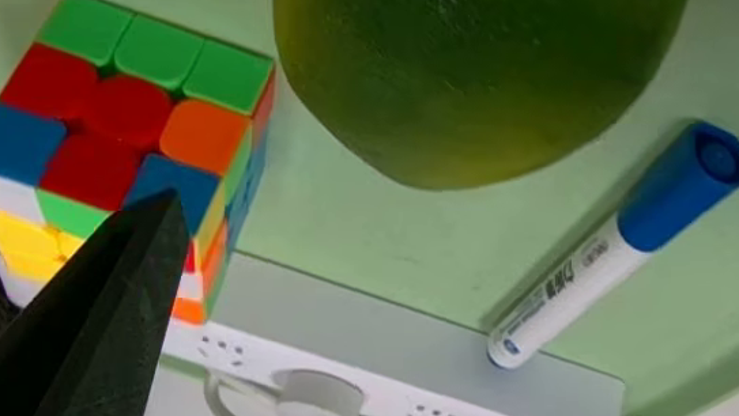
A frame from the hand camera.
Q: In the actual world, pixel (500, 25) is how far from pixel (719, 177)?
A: About 10.4 centimetres.
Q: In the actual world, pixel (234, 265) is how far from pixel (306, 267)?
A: About 2.6 centimetres.
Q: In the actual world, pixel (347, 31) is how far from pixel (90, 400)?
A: About 6.6 centimetres.
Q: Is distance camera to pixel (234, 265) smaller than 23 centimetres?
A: No.
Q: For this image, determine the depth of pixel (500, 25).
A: It's 12.3 centimetres away.
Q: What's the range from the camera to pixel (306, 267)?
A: Close to 33.0 centimetres.
